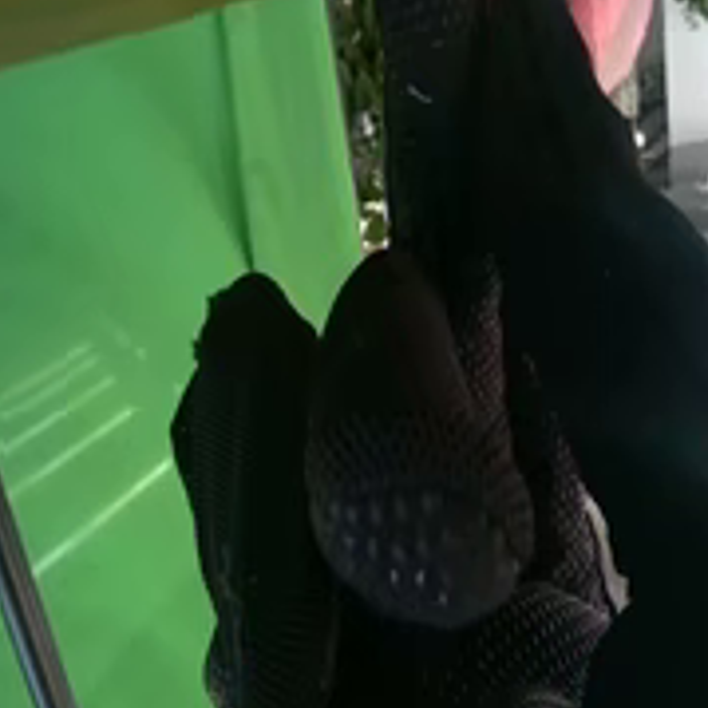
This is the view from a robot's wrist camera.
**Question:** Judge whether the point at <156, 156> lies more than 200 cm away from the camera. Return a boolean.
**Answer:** False

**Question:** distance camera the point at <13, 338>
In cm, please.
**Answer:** 97.4 cm

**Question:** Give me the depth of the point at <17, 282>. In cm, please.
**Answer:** 97.4 cm

